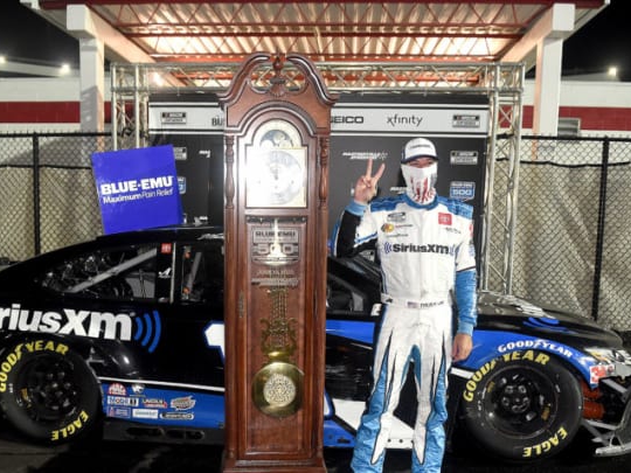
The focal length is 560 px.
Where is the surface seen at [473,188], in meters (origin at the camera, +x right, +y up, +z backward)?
(1.72, 0.52, -6.22)

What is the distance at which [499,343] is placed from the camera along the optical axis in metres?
3.19

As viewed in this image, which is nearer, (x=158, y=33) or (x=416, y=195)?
(x=416, y=195)

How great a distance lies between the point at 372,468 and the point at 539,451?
1.07m

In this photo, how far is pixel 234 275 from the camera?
2669mm

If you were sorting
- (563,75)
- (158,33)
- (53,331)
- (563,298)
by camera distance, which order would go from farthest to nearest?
1. (563,75)
2. (158,33)
3. (563,298)
4. (53,331)

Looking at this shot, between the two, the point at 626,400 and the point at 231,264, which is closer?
the point at 231,264

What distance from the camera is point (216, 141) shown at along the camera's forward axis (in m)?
6.31

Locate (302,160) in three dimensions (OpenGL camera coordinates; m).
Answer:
(-0.07, 0.36, -2.65)

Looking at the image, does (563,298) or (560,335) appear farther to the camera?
(563,298)

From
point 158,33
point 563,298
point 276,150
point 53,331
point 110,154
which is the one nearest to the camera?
point 276,150

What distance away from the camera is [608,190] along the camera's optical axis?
647cm

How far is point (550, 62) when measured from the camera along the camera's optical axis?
7.76 metres

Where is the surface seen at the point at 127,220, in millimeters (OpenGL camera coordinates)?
(-1505, 131, -4387)

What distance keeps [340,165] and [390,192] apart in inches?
24.7

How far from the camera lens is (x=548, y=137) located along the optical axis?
20.0ft

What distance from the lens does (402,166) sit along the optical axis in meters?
2.97

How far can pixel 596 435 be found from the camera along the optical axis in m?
3.34

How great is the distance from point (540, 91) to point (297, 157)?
646 centimetres

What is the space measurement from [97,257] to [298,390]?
164cm

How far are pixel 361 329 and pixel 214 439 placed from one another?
3.48 ft

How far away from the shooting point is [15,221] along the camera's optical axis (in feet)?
21.9

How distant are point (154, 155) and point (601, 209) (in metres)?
4.67
